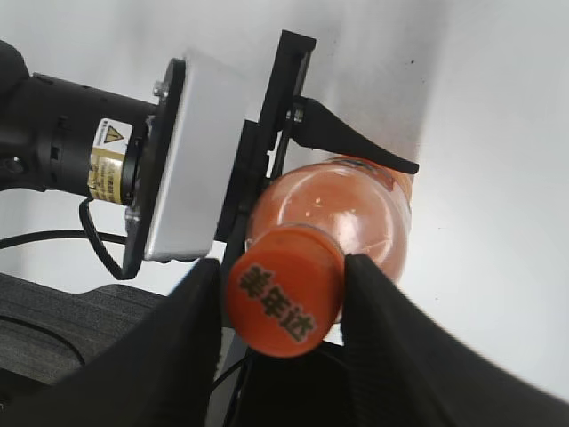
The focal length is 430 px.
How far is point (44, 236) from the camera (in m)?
0.425
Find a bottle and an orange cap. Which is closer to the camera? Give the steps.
Bottle: pixel (326, 211), depth ≈ 14.5 cm
Orange cap: pixel (285, 285), depth ≈ 10.7 cm
Comparison: 10.7 < 14.5
Closer to the camera: orange cap
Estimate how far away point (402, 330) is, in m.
0.081
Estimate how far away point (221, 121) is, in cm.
14.7
